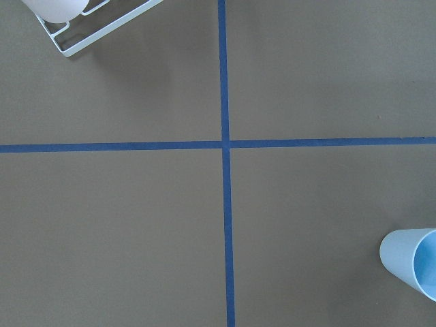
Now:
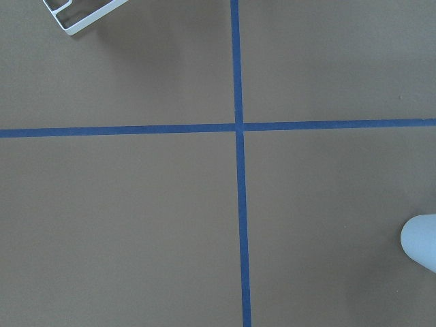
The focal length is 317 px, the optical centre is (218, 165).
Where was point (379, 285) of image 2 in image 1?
[359, 297]
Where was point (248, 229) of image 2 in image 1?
[233, 242]
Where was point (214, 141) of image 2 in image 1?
[202, 157]
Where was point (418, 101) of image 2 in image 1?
[396, 120]
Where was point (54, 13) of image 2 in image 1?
[52, 36]
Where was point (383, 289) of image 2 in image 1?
[363, 302]
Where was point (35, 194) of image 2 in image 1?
[30, 207]
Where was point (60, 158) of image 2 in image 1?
[54, 172]
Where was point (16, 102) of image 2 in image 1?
[14, 119]
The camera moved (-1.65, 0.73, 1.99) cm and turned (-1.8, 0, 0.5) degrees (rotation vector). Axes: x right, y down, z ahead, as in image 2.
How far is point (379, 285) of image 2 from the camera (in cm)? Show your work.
In image 1: (359, 297)
Lens distortion: small
With the camera's turn undone = (359, 297) rotated by (1.8, 0, -0.5) degrees = (358, 284)
Parallax in x = 358 − 379 = -21 px
Pixels from centre = 358 − 218 = 140 px
Depth = (focal length × move right − pixels from centre × move ahead) ÷ parallax = (317 × (-1.65) − 140 × 1.99) ÷ (-21) = (-523.05 − 278.6) ÷ (-21) = -801.65 ÷ (-21) = 38.2 cm
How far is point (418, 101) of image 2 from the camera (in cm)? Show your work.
In image 1: (396, 120)
Lens distortion: small
With the camera's turn undone = (396, 120) rotated by (1.8, 0, -0.5) degrees = (396, 108)
Parallax in x = 396 − 418 = -22 px
Pixels from centre = 396 − 218 = 178 px
Depth = (focal length × move right − pixels from centre × move ahead) ÷ parallax = (317 × (-1.65) − 178 × 1.99) ÷ (-22) = (-523.05 − 354.22) ÷ (-22) = -877.27 ÷ (-22) = 39.9 cm
